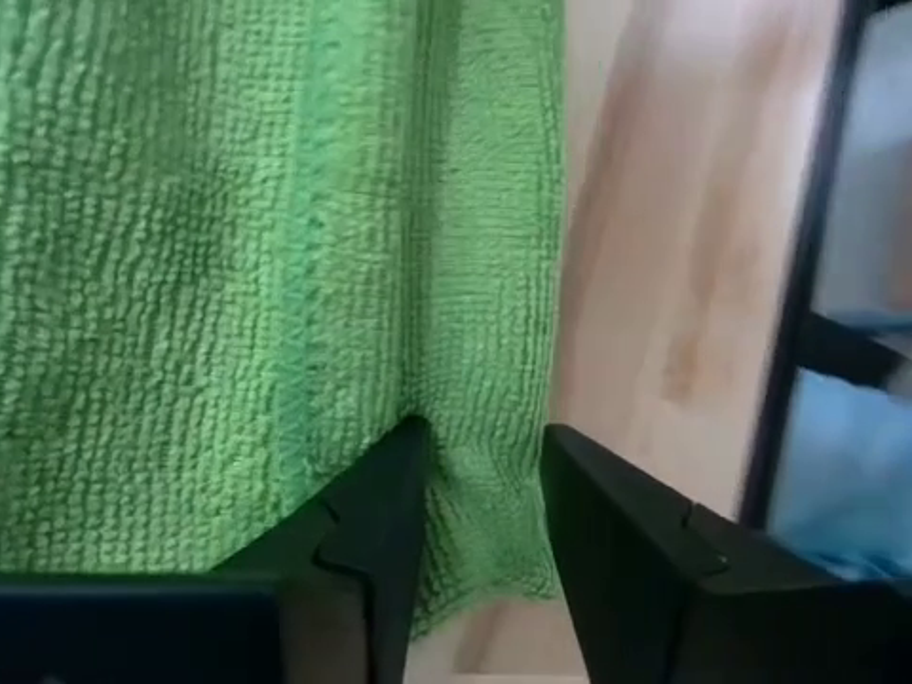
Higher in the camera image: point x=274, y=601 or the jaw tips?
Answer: The jaw tips
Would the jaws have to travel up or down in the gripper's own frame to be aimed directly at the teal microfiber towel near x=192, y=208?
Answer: Up
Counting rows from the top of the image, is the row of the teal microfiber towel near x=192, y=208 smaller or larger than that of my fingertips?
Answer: Smaller
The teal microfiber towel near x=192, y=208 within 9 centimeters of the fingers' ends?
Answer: Yes
